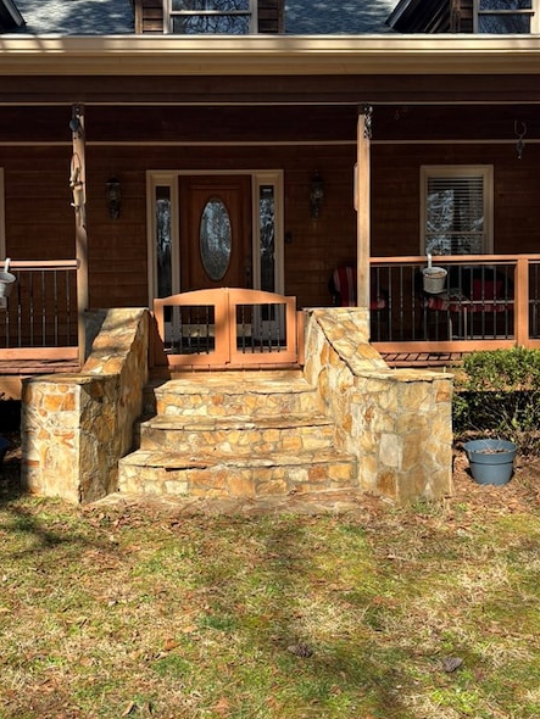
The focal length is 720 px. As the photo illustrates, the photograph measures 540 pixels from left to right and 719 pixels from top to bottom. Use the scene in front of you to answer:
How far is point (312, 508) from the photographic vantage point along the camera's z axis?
17.5 feet

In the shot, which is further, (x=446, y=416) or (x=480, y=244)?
(x=480, y=244)

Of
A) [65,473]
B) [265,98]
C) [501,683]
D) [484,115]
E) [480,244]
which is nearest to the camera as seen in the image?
[501,683]

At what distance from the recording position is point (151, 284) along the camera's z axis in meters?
9.60

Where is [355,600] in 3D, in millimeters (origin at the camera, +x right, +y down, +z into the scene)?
(457, 1299, 3965)

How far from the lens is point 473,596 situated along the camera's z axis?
159 inches

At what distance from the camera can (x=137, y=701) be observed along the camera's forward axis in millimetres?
3002

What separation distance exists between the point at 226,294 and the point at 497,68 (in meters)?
3.53

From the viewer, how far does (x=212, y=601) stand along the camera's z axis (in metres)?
3.90

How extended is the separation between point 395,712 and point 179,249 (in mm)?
7554

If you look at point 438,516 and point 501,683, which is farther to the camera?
point 438,516

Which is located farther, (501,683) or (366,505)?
(366,505)

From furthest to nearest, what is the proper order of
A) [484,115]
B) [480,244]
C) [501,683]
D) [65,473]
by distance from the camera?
[480,244], [484,115], [65,473], [501,683]

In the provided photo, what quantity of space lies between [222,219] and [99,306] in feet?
6.78

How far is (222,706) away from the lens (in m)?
2.99

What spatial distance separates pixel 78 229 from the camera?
6815 mm

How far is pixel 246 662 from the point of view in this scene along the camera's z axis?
3324mm

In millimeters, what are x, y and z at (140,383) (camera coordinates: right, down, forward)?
(-1186, 216, 6518)

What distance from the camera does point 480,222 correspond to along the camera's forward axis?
33.1ft

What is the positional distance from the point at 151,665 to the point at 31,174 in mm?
7612

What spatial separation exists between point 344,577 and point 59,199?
6926 millimetres

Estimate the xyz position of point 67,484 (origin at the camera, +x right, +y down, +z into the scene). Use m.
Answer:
(-1.49, 0.92, 5.24)

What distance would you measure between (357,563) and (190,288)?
6068mm
